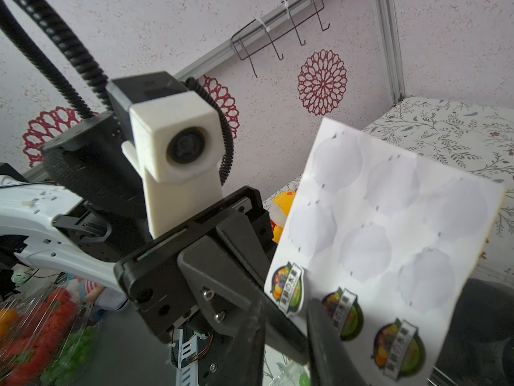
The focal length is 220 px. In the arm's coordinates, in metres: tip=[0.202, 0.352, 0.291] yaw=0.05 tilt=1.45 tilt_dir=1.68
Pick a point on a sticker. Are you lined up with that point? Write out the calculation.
Sticker: pixel (343, 308)
Going straight down, the gripper lands at: (289, 315)
Gap right in the image ≈ 0.025 m
Gap up in the image ≈ -0.002 m
Image right, in the arm's axes = (cos(yaw), sin(yaw)) = (cos(0.05), sin(0.05)) = (0.999, 0.050)
Image up, in the arm's axes = (-sin(yaw), cos(yaw)) = (-0.050, 0.999)
Move = gap right · image right + gap up · image up = 0.025 · (0.999, 0.050) + (-0.002) · (-0.050, 0.999) = (0.025, -0.001) m
New position = tip + move = (0.202, 0.352) + (0.025, -0.001) = (0.227, 0.351) m
Distance to move = √(0.025² + (-0.001)²) = 0.025 m
Lined up (within 0.02 m)? 0.025 ≥ 0.02, so no
